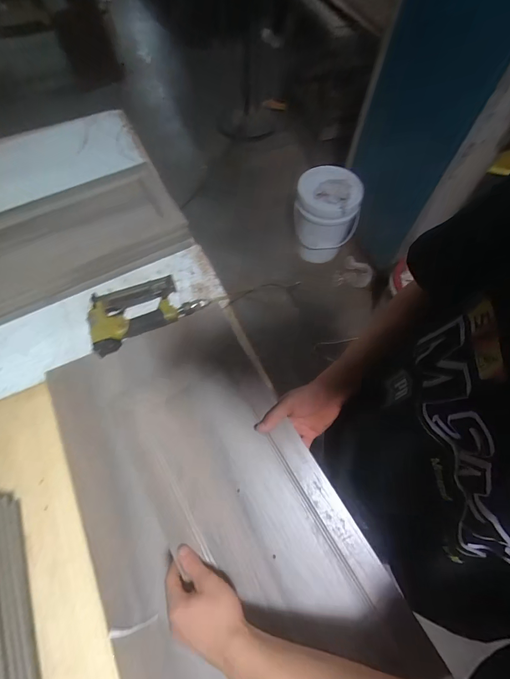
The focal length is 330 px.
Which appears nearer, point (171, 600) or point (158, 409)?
point (171, 600)

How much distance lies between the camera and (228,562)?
445 millimetres

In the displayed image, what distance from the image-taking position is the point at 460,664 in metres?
0.384

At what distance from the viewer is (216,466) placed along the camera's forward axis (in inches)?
19.21

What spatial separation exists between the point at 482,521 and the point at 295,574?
289 mm

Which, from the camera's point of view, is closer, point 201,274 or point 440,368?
point 440,368

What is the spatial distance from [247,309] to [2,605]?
1.361m

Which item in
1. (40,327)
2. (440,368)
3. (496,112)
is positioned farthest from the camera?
(496,112)

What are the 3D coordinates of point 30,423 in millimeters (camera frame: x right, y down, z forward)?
(-425, 160, 620)

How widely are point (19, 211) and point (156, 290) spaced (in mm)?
378

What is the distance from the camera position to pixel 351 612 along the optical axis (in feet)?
1.381

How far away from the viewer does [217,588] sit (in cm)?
39.4

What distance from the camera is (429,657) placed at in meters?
0.395

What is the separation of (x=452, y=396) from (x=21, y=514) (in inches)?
25.96

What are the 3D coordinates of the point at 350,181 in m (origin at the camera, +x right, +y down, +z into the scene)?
(0.481, -0.793, 1.644)

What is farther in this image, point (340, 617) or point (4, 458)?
point (4, 458)

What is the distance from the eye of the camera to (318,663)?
0.326 m

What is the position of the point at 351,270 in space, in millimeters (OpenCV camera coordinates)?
(558, -400, 1897)

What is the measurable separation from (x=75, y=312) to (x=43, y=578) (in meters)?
0.479

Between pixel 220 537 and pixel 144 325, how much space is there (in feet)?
1.377

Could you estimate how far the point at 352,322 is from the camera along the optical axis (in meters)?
1.694

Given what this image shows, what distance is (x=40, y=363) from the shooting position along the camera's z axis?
67.3cm

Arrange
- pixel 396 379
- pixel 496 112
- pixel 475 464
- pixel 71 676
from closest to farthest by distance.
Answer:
pixel 475 464 → pixel 396 379 → pixel 71 676 → pixel 496 112
